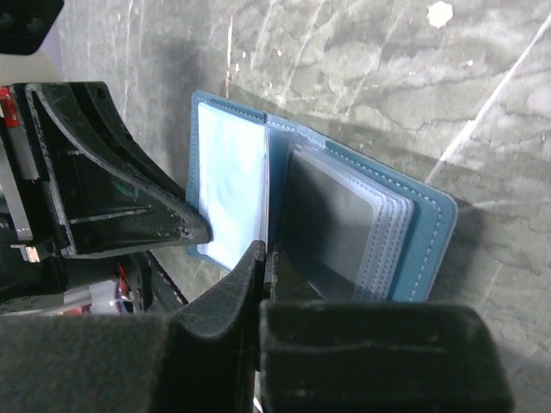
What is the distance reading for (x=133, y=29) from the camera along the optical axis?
30.7 centimetres

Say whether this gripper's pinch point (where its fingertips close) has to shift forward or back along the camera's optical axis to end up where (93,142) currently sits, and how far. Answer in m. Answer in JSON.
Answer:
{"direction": "forward", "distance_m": 0.060}

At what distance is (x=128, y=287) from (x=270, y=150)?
1.093 feet

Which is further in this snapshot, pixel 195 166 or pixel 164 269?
pixel 164 269

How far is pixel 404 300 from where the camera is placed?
0.13m

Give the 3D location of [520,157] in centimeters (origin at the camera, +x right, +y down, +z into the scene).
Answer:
(6.4, -1.3, 9.5)

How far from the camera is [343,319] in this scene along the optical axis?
34 millimetres

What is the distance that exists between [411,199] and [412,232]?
0.01 meters

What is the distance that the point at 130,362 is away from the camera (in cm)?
3.3

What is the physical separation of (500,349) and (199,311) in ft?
0.29

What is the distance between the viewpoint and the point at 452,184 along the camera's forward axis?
112 millimetres

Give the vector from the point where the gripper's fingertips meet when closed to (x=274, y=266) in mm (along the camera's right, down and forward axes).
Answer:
(2, 1, -30)

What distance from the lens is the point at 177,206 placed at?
0.718ft

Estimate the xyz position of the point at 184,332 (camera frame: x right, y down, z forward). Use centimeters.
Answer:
(-1.0, 1.4, 4.3)

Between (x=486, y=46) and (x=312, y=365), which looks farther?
(x=486, y=46)

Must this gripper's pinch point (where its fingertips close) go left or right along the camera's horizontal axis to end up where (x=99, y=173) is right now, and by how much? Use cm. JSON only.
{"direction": "left", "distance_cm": 10.0}

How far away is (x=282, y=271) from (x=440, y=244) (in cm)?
4.9

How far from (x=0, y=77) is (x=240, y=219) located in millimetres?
153

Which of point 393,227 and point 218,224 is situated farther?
point 218,224

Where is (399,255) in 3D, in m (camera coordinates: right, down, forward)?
(0.041, 0.016, 0.121)

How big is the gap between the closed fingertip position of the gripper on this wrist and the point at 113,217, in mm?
122

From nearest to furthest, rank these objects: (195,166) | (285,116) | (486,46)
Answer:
(486,46) < (285,116) < (195,166)

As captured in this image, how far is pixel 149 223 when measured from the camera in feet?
0.74

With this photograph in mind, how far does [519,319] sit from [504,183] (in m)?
0.04

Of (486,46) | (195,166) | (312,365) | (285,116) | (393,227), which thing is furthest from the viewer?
(195,166)

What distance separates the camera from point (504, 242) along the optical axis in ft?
0.34

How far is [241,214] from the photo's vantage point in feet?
0.65
